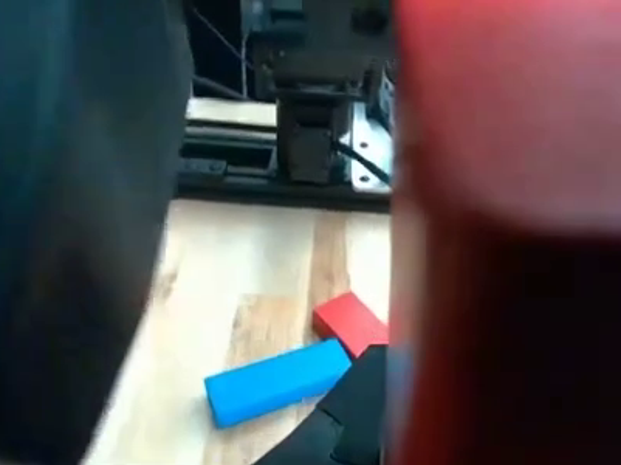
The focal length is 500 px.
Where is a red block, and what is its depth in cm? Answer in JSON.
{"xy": [346, 320], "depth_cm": 29.9}
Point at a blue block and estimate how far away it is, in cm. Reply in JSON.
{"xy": [264, 386], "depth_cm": 26.1}
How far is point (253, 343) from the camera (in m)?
0.30
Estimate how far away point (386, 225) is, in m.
0.40
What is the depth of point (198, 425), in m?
0.26
